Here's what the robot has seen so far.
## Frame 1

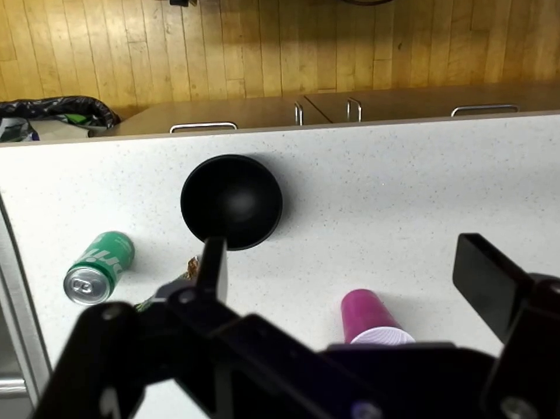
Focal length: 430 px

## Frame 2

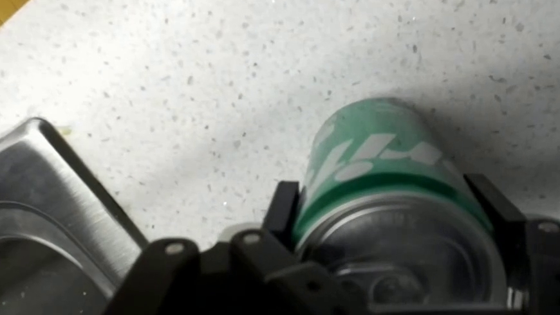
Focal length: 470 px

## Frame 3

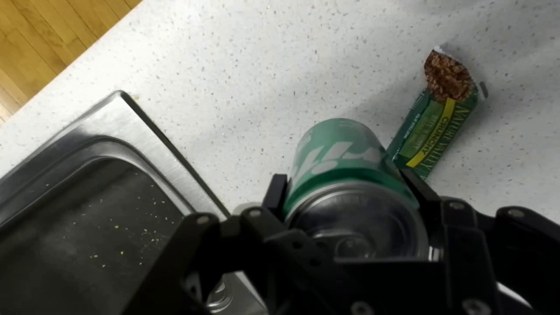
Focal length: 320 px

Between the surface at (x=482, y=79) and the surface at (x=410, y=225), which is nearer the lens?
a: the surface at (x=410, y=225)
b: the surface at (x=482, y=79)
a
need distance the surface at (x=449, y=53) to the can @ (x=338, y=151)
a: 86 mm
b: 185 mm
b
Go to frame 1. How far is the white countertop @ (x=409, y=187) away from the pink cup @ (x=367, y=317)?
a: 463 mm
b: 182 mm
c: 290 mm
b
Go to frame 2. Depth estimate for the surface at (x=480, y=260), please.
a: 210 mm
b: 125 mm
b
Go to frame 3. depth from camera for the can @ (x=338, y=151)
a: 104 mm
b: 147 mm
b
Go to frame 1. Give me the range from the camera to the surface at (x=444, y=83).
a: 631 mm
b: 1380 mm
b
